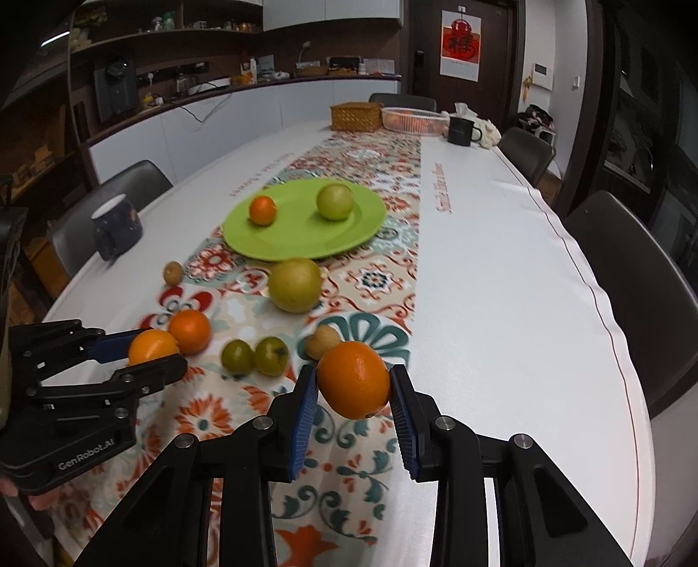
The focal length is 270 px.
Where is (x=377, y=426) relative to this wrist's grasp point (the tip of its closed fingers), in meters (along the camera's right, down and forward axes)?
(0.016, 0.052, 0.045)

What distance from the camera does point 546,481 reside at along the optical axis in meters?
0.044

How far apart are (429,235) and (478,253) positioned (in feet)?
0.227

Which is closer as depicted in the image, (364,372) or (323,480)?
(364,372)

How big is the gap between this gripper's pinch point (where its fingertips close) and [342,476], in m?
0.081

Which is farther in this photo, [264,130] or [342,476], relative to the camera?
[264,130]

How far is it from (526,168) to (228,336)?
843 mm

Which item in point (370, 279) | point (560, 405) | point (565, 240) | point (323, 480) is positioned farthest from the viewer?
point (565, 240)

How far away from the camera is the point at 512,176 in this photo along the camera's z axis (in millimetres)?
566

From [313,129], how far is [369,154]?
452mm

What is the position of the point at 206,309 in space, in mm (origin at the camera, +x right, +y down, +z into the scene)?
(-151, 10, 248)

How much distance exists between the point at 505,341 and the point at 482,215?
25.0cm

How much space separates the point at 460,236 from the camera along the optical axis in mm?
339

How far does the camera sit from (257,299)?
0.258m

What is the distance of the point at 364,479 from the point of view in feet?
0.484

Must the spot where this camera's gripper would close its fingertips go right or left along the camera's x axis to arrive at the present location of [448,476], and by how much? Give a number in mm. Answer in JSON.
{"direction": "right", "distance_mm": 22}

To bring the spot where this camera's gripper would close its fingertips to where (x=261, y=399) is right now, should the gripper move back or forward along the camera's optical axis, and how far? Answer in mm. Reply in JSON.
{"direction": "forward", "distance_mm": 57}

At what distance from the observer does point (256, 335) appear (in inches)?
9.00

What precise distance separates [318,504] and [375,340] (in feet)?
0.453

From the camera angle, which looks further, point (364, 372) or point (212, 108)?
point (212, 108)

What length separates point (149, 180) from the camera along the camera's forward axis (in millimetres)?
494

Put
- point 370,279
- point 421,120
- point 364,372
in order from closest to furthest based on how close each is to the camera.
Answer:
point 364,372 < point 370,279 < point 421,120

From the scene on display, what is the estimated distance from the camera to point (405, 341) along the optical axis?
22.4cm

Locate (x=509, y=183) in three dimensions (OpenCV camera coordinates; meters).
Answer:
(0.372, -0.279, 0.519)

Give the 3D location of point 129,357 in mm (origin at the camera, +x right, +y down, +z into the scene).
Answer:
(-145, 37, 127)

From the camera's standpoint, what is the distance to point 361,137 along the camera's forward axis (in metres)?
0.744

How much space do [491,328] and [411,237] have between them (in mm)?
157
